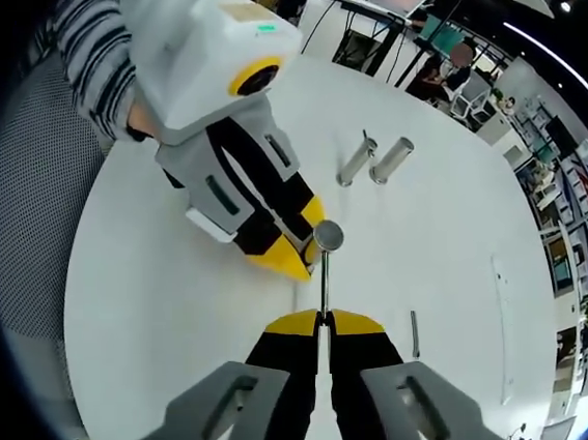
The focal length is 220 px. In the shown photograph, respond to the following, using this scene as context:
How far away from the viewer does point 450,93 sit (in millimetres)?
1496

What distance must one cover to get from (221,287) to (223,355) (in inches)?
2.13

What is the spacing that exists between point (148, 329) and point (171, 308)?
29mm

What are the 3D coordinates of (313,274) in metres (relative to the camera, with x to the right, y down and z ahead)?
(0.016, 0.047, 0.183)

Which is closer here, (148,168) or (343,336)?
(343,336)

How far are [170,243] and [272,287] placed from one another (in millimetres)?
92

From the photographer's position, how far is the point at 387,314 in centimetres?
18.1

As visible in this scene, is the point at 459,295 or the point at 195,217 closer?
the point at 195,217

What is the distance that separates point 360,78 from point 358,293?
441 mm

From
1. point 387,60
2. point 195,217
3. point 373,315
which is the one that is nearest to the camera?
point 195,217

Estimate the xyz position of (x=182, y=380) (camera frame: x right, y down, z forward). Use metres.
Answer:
(-0.087, 0.121, 0.116)

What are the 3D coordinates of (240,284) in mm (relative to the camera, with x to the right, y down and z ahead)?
(-43, 50, 164)

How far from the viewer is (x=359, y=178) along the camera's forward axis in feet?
0.81

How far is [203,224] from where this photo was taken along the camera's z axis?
11.6 cm

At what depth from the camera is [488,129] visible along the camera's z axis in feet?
6.52

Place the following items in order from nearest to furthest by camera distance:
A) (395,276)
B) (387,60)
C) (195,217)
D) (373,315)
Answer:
(195,217) → (373,315) → (395,276) → (387,60)

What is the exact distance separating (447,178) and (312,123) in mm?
255

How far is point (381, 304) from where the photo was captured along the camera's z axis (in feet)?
0.60

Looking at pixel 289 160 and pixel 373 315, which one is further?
pixel 373 315

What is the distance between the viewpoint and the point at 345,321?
97mm

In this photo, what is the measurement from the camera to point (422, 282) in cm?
20.6

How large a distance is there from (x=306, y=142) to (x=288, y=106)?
0.241 feet

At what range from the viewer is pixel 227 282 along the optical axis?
0.532 ft
